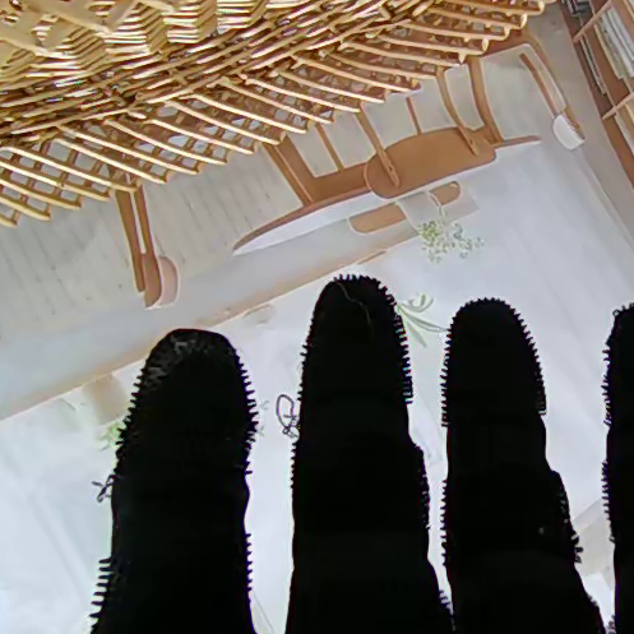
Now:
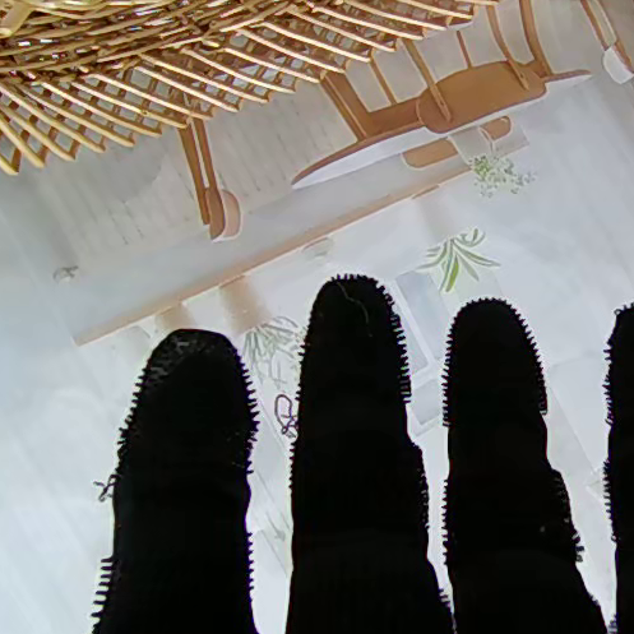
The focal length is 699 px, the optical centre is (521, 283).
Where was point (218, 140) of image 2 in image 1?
[158, 207]
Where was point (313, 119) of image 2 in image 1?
[257, 186]
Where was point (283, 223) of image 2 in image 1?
[223, 290]
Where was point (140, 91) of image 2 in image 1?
[58, 163]
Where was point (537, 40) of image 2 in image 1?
[487, 107]
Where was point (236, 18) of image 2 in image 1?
[164, 90]
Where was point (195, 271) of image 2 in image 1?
[126, 340]
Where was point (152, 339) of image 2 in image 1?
[77, 413]
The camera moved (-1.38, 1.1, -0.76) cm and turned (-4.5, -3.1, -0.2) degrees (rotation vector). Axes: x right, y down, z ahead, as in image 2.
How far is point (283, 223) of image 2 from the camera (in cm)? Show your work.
In image 1: (223, 290)
Lens distortion: small
With the camera's turn undone = (223, 290) rotated by (4.5, 3.1, 0.2) degrees = (266, 234)
Disparity in x = 266 − 283 = -17 px
Pixels from centre = 266 − 521 = -255 px
Depth = (focal length × move right − pixels from centre × move ahead) ÷ disparity = (699 × (-1.38) − (-255) × (-0.76)) ÷ (-17) = (-964.62 − 193.8) ÷ (-17) = -1158.42 ÷ (-17) = 68.1 cm
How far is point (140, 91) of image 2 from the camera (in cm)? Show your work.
In image 1: (58, 163)
Lens distortion: small
With the camera's turn undone = (58, 163) rotated by (4.5, 3.1, 0.2) degrees = (104, 109)
Disparity in x = 104 − 140 = -36 px
Pixels from centre = 104 − 521 = -417 px
Depth = (focal length × move right − pixels from centre × move ahead) ÷ disparity = (699 × (-1.38) − (-417) × (-0.76)) ÷ (-36) = (-964.62 − 316.92) ÷ (-36) = -1281.54 ÷ (-36) = 35.6 cm
